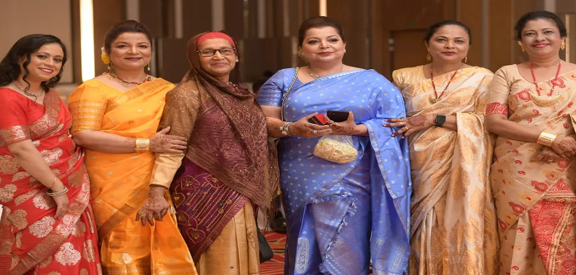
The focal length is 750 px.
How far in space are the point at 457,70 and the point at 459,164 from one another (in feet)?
1.43

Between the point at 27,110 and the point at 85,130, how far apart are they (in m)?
0.24

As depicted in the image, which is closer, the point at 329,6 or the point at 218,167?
the point at 218,167

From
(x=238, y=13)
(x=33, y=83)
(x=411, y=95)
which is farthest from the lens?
(x=238, y=13)

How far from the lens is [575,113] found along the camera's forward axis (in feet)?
10.3

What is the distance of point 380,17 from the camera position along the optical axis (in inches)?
363

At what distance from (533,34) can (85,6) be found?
7862mm

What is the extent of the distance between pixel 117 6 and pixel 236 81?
22.8 feet

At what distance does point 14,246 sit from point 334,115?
4.35 ft

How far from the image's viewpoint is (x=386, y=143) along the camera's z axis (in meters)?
3.17

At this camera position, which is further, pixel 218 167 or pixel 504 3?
pixel 504 3

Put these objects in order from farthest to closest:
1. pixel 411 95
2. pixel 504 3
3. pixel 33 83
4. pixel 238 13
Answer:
pixel 238 13, pixel 504 3, pixel 411 95, pixel 33 83

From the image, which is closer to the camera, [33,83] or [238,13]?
[33,83]

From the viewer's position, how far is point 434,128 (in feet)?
10.7

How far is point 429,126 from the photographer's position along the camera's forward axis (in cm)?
324

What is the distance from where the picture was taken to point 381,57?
30.3 ft

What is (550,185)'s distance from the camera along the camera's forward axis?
311 centimetres

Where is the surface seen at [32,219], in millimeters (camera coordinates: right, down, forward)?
(-933, 300, 2769)

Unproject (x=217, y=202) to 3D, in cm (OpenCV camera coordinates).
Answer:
(-28, 26, 296)

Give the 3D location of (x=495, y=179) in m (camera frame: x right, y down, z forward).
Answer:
(0.91, 0.18, 3.24)

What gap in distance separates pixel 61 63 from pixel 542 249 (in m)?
2.09

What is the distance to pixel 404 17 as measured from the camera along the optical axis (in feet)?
29.5

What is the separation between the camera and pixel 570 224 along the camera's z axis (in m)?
3.13
